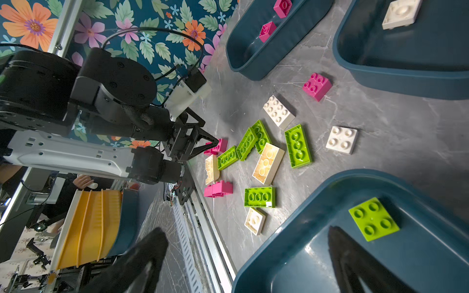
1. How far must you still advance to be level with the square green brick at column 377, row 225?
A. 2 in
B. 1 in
A
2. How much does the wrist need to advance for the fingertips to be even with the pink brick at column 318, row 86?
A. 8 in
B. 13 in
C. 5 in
A
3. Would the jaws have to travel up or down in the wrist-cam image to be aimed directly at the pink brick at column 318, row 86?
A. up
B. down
A
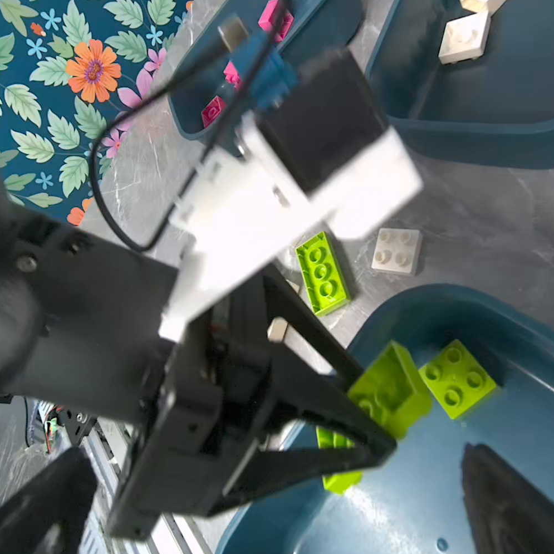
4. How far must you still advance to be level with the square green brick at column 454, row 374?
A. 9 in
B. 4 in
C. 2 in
B
